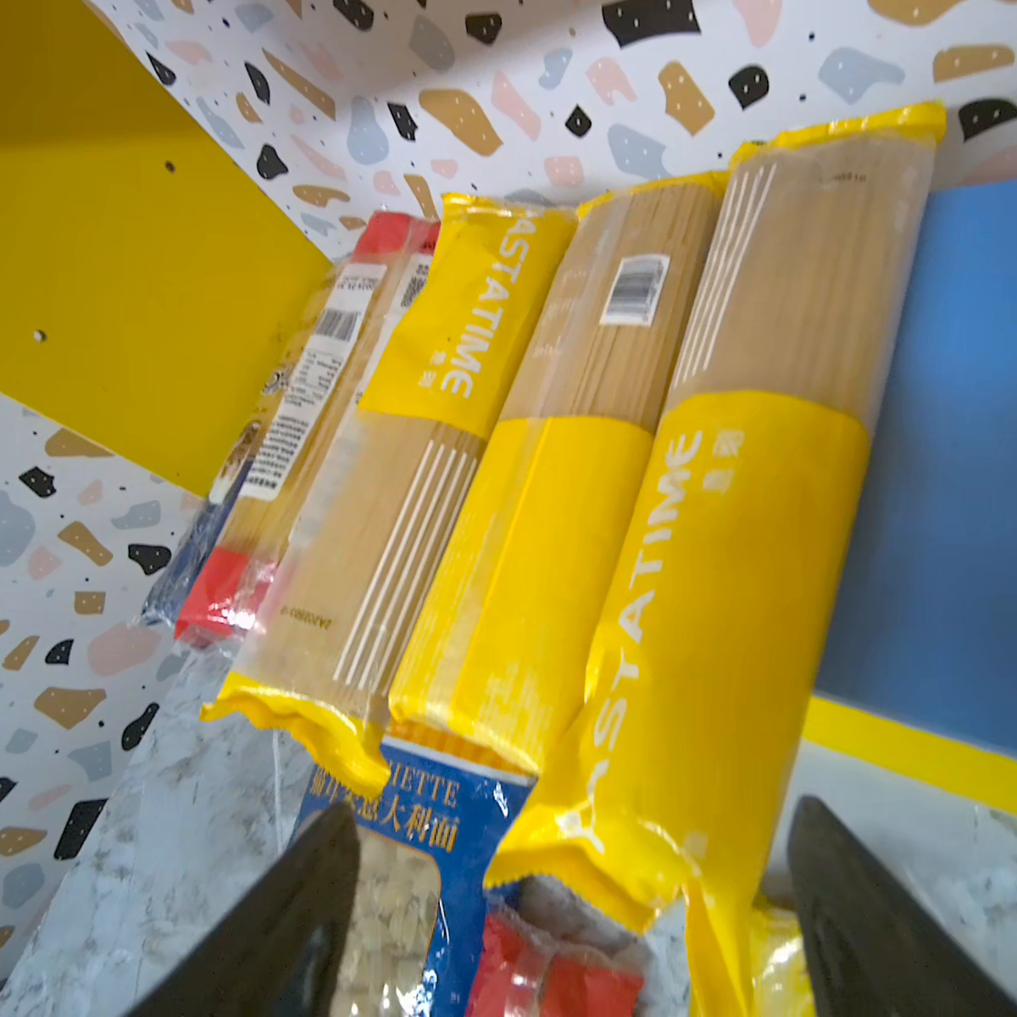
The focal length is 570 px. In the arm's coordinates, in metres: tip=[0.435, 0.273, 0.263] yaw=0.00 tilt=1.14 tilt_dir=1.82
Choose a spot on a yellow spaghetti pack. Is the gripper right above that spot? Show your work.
Yellow spaghetti pack: pixel (656, 803)
Spot straight below the gripper: (670, 855)
Error right in the image ~ -0.002 m
Error up in the image ~ 0.010 m
Image right, in the arm's axes = (cos(yaw), sin(yaw)) = (cos(0.00), sin(0.00)) = (1.000, 0.000)
Image up, in the arm's axes = (-sin(yaw), cos(yaw)) = (0.000, 1.000)
Move = error right * image right + error up * image up = -0.002 * (1.000, 0.000) + 0.010 * (0.000, 1.000) = (-0.002, 0.010) m
New position = tip + move = (0.435, 0.273) + (-0.002, 0.010) = (0.433, 0.283) m
Distance to move = sqrt((-0.002)**2 + 0.010**2) = 0.010 m
Lined up (within 0.02 m)? 0.010 < 0.02, so yes
